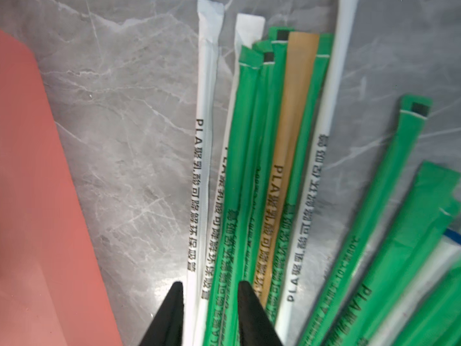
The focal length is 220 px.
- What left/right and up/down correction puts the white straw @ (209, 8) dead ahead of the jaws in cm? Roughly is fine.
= left by 0, then up by 11
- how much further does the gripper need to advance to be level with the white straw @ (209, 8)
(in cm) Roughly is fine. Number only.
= 9
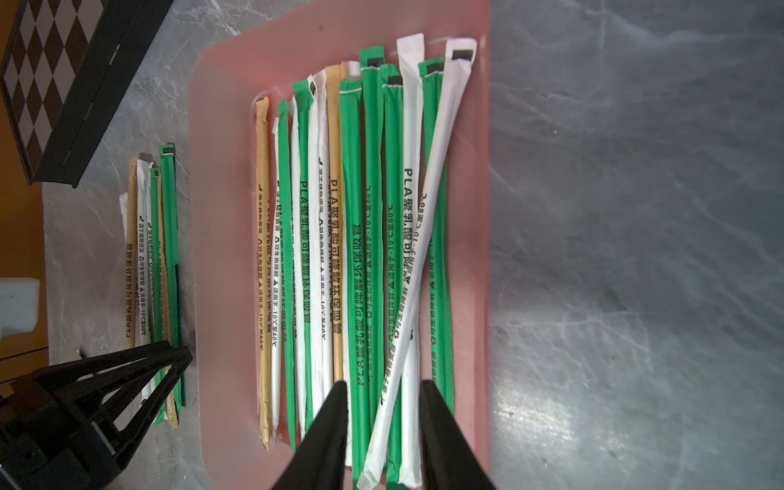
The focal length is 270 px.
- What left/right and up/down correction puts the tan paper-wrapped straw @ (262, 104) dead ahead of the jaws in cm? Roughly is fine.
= left by 9, then up by 8
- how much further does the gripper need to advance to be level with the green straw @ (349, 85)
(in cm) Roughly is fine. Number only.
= 12
